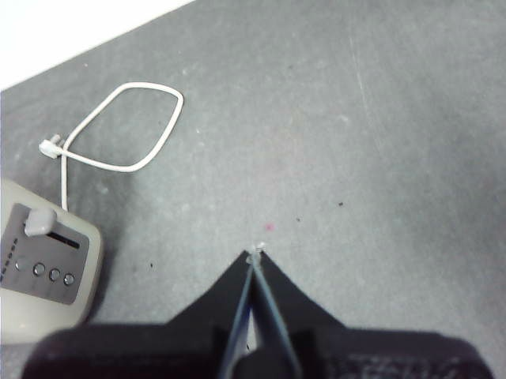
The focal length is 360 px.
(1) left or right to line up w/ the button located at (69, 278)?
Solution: left
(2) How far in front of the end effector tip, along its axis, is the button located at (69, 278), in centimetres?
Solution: around 21.8 cm
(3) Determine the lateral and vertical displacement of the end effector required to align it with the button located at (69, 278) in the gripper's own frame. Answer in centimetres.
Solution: 20.9 cm left and 16.4 cm down
